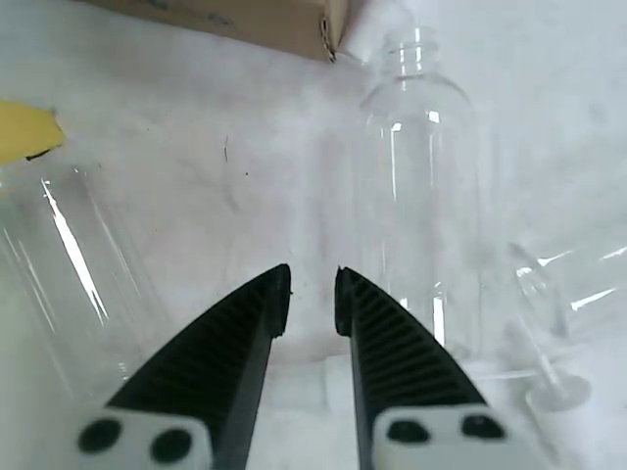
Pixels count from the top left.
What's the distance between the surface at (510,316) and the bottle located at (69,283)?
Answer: 18.7 centimeters
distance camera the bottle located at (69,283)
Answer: 19.2 centimeters
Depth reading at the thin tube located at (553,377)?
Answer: 18.0 centimeters
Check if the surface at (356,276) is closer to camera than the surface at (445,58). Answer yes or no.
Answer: Yes
